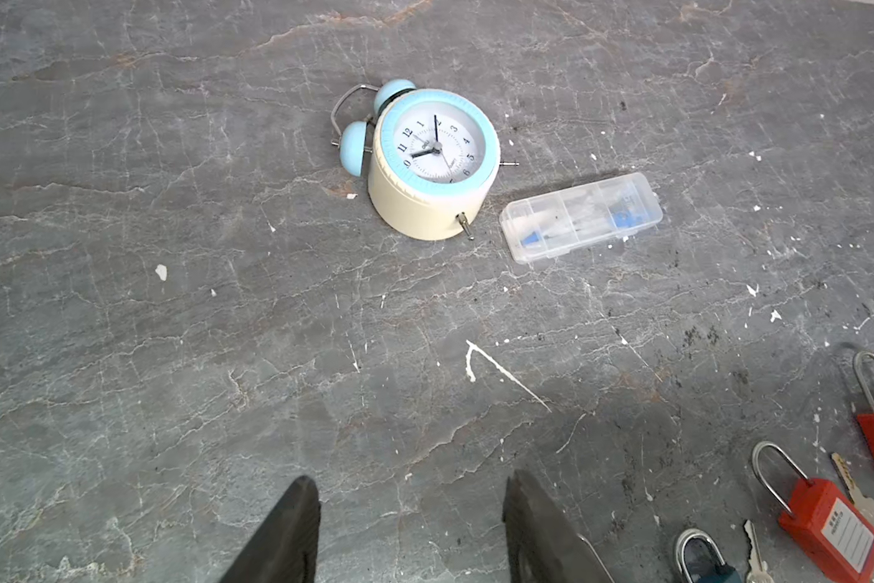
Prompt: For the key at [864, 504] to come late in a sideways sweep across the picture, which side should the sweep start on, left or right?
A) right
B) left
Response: B

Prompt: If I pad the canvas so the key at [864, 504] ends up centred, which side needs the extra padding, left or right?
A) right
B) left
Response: A

